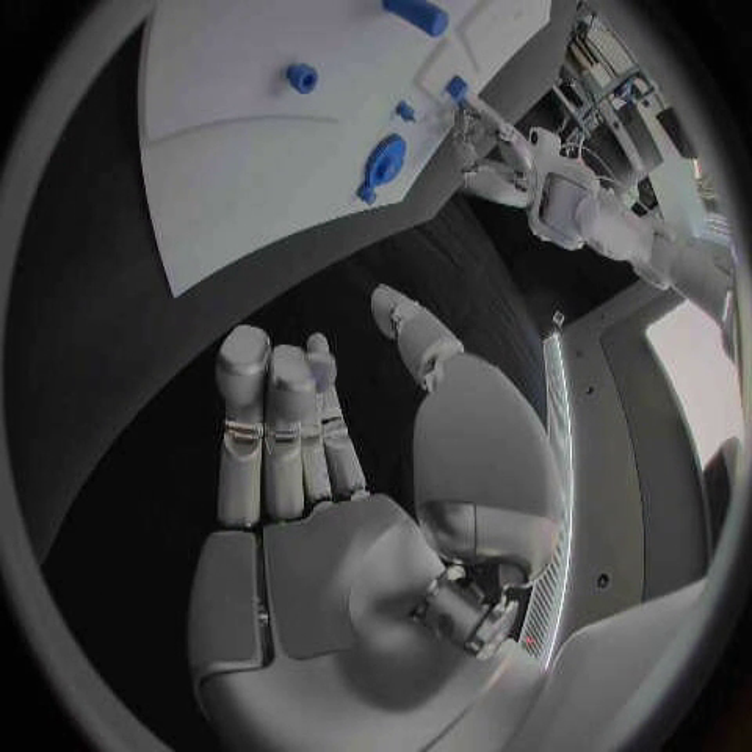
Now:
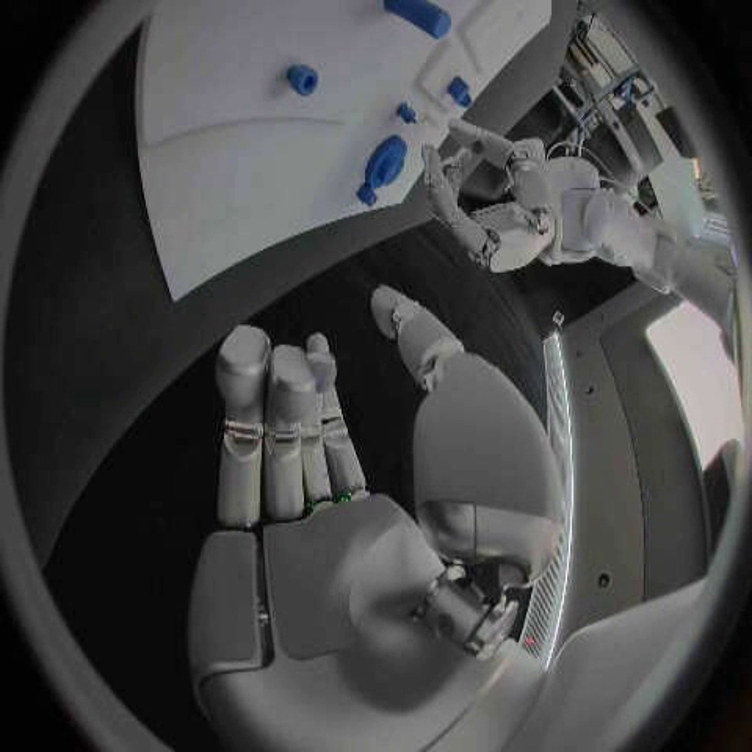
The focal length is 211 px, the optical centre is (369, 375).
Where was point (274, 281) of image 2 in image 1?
[274, 280]
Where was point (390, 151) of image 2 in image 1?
[390, 149]
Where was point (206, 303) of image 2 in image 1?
[205, 301]
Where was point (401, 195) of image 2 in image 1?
[401, 193]
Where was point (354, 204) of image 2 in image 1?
[354, 202]
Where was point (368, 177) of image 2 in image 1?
[368, 176]
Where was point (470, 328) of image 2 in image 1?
[470, 328]
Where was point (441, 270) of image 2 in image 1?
[440, 270]
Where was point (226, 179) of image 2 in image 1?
[225, 176]
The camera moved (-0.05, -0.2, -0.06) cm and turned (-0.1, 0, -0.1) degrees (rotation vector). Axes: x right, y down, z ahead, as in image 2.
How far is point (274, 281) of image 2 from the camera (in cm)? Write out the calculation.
Same point in image 1: (274, 280)
Lens distortion: too large to triangulate
Depth ≈ 25.8 cm
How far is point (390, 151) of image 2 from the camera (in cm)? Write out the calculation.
Same point in image 1: (390, 149)
Lens distortion: small
Without the rotation = (390, 149) rotated by (0.1, 0, 0.1) degrees = (390, 148)
Parallax in y = 148 - 151 = -3 px, too small to triangulate
Depth ≈ 18.6 cm
